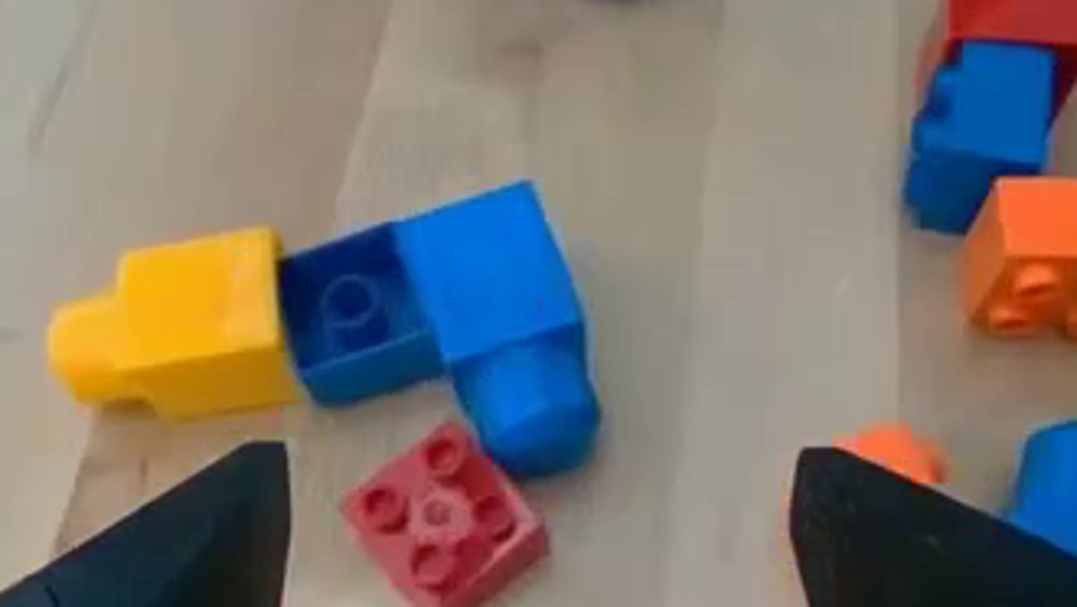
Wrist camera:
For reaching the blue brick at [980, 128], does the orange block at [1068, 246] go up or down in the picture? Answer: up
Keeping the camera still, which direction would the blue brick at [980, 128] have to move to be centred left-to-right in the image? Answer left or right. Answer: left
